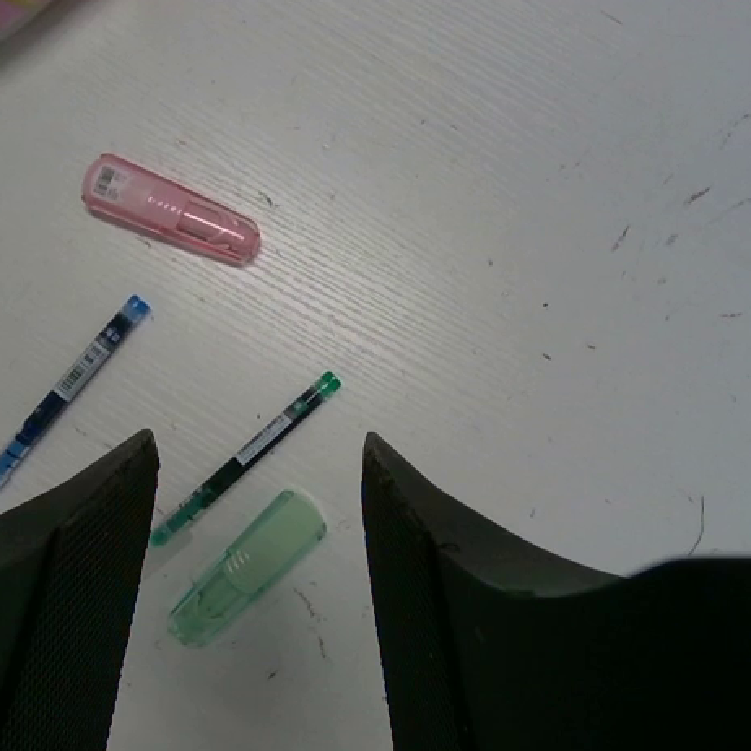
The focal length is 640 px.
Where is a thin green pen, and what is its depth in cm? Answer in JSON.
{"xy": [247, 455], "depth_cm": 29.0}
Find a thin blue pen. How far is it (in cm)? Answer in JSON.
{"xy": [57, 402], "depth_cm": 29.1}
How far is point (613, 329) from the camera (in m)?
0.304
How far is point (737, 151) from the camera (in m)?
0.310
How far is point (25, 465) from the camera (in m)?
0.297
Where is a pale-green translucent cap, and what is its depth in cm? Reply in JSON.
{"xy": [247, 566], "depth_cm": 28.2}
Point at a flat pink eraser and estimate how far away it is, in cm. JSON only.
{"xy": [171, 212], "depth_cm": 29.3}
